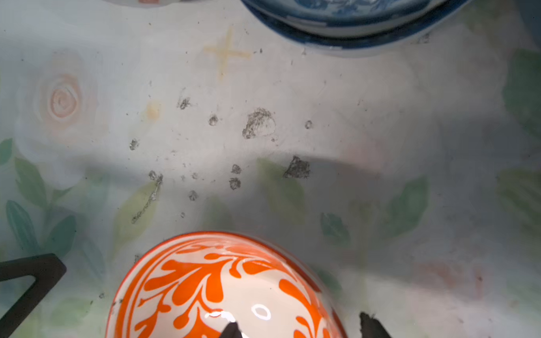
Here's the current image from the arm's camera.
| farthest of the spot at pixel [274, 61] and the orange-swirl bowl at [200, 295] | The spot at pixel [274, 61] |
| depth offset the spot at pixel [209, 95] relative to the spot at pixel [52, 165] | -1.9 inches |
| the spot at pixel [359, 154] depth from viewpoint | 5.9 inches |
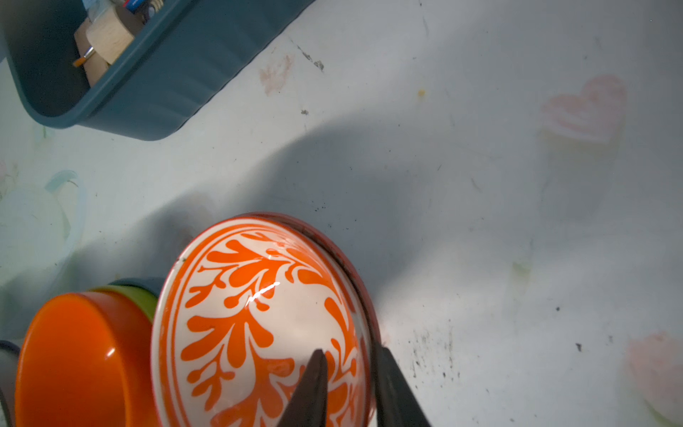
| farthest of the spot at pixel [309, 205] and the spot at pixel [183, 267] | The spot at pixel [309, 205] |
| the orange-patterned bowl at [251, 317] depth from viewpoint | 5.3 inches |
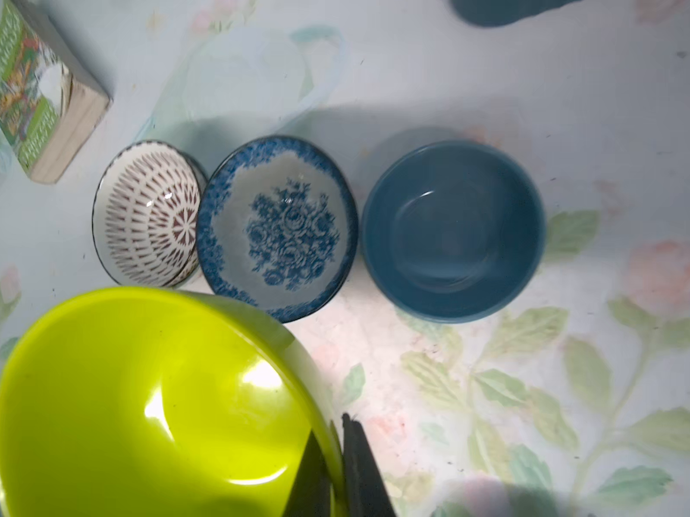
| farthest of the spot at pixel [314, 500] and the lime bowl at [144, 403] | The lime bowl at [144, 403] |
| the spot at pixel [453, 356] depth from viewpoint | 9.2 inches |
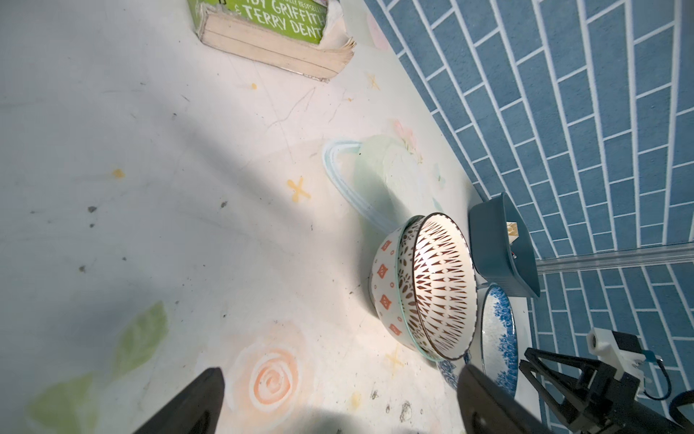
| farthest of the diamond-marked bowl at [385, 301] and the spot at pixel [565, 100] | The spot at pixel [565, 100] |
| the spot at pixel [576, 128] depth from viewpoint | 17.8 inches |
